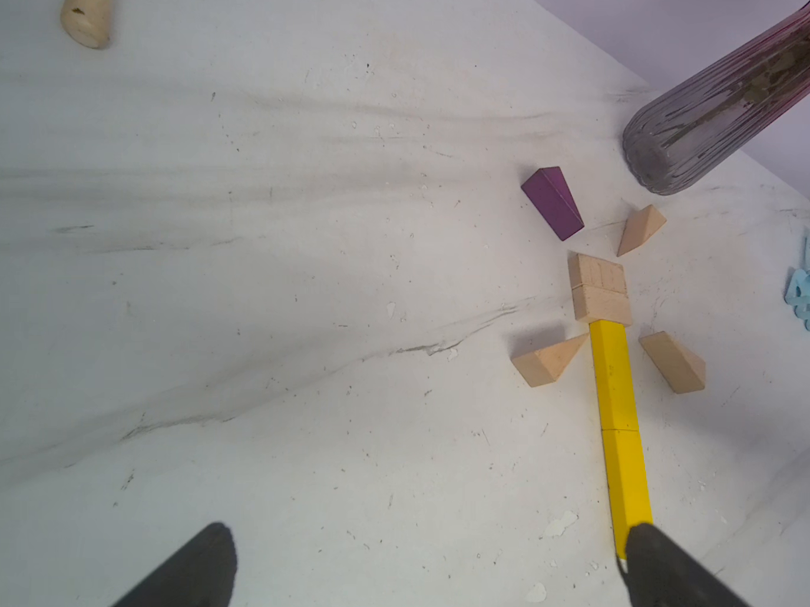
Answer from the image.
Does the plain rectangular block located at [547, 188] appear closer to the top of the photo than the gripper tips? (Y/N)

Y.

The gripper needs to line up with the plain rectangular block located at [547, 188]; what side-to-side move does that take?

Should be 9.9 centimeters right.

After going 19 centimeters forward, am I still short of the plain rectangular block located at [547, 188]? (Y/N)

Y.

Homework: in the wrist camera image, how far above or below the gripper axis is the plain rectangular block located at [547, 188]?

Should be 2.9 centimeters up.

